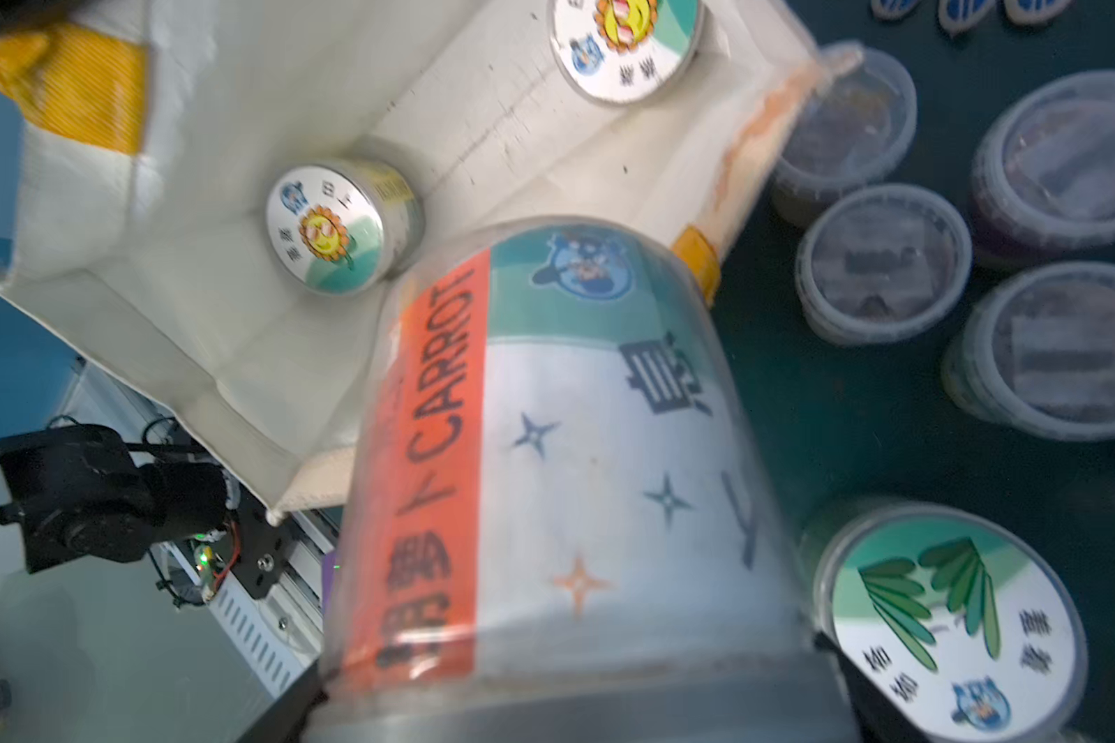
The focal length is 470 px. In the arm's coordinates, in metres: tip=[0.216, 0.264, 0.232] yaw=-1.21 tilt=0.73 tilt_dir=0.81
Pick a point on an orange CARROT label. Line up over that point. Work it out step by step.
Orange CARROT label: pixel (432, 461)
Going straight down, the gripper lands at: (686, 553)
Offset right in the picture: about -0.009 m
Offset up in the picture: about 0.038 m
Picture right, in the arm's axes = (cos(yaw), sin(yaw)) = (cos(-1.21), sin(-1.21)) = (0.353, -0.936)
Picture up, in the arm's axes = (-sin(yaw), cos(yaw)) = (0.936, 0.353)
Move = offset right * picture right + offset up * picture up = -0.009 * (0.353, -0.936) + 0.038 * (0.936, 0.353) = (0.032, 0.022) m
Goal = tip + move = (0.216, 0.264) + (0.032, 0.022) = (0.248, 0.286) m
Length of the move = sqrt(0.032^2 + 0.022^2) = 0.039 m
Lined up to begin with (within 0.02 m)? 0.039 >= 0.02, so no
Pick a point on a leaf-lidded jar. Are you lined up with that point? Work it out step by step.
Leaf-lidded jar: pixel (950, 630)
Going straight down, the gripper lands at: (686, 553)
Offset right in the picture: about 0.105 m
Offset up in the picture: about -0.013 m
Picture right, in the arm's axes = (cos(yaw), sin(yaw)) = (cos(-1.21), sin(-1.21)) = (0.353, -0.936)
Picture up, in the arm's axes = (-sin(yaw), cos(yaw)) = (0.936, 0.353)
Move = offset right * picture right + offset up * picture up = 0.105 * (0.353, -0.936) + (-0.013) * (0.936, 0.353) = (0.025, -0.103) m
Goal = tip + move = (0.216, 0.264) + (0.025, -0.103) = (0.241, 0.161) m
Length of the move = sqrt(0.025^2 + (-0.103)^2) = 0.106 m
Lined up (within 0.02 m)? 0.106 >= 0.02, so no
